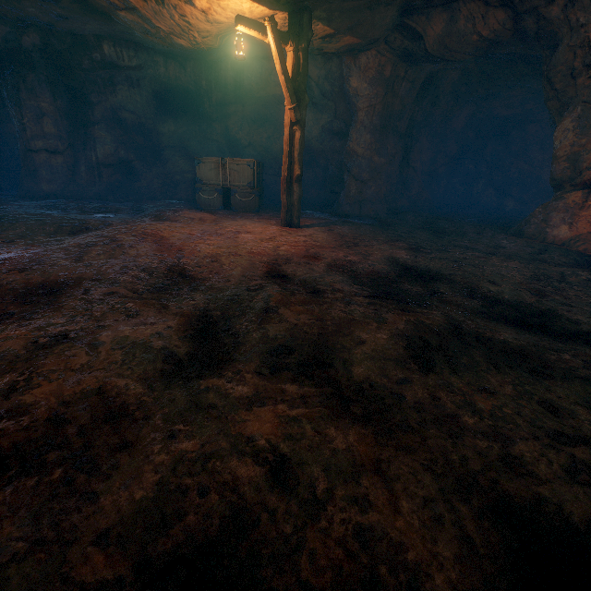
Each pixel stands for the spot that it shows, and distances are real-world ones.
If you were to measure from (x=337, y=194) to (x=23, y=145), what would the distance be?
37.9 ft

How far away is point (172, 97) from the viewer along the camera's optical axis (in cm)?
1222

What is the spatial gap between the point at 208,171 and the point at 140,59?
4584 millimetres

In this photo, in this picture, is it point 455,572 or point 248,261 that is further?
point 248,261

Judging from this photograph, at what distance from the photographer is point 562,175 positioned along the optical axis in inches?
283

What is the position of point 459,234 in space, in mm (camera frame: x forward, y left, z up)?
(8695, -4823, 1807)

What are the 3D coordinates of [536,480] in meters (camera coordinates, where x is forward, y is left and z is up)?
(1.55, -1.27, -0.97)

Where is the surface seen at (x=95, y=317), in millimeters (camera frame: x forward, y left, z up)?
(2922, 1977, -215)

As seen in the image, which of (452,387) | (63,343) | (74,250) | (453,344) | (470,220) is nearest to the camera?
(452,387)

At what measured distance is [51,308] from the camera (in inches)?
122

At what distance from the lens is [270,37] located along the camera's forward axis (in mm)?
6152

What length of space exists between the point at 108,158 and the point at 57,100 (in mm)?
2145

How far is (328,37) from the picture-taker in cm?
788

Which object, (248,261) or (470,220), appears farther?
(470,220)

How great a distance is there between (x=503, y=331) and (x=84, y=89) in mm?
14890

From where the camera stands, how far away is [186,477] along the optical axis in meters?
1.47

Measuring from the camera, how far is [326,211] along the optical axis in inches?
458

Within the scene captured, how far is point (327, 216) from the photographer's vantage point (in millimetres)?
10234

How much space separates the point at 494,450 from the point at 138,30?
1149 cm

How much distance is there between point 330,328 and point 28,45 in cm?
1362

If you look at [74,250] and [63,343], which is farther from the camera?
[74,250]

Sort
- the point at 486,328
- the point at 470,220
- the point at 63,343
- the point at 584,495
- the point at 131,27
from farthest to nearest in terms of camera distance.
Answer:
the point at 470,220
the point at 131,27
the point at 486,328
the point at 63,343
the point at 584,495

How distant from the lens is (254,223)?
26.7 ft
